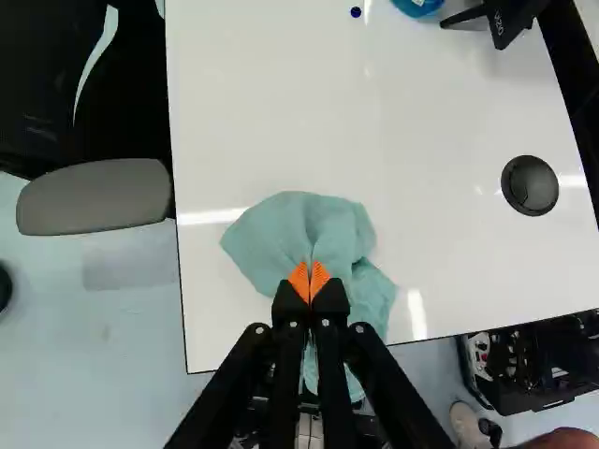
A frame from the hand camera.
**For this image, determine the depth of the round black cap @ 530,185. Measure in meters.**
0.314 m.

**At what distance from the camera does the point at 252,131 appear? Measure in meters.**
0.319 m.

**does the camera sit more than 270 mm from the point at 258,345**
No.

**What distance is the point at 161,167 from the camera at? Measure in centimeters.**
31.5 cm.

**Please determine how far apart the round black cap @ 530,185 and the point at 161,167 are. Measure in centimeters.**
52.4 cm.

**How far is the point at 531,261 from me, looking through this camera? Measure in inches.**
12.1 in.

